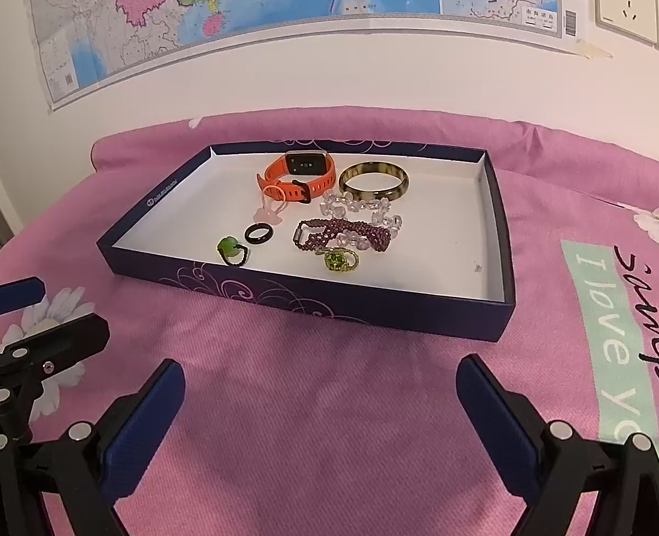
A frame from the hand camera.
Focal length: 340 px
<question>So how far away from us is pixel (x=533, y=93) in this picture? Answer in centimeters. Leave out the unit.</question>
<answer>28.1</answer>
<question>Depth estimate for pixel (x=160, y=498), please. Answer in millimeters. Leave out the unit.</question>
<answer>116</answer>
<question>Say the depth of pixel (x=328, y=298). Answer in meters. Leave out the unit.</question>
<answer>0.179</answer>
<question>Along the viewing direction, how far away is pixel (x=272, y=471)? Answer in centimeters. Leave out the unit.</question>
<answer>12.8</answer>
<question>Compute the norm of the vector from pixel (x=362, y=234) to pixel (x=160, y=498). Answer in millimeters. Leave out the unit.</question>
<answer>201</answer>
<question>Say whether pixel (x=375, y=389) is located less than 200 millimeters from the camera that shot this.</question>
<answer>Yes.</answer>
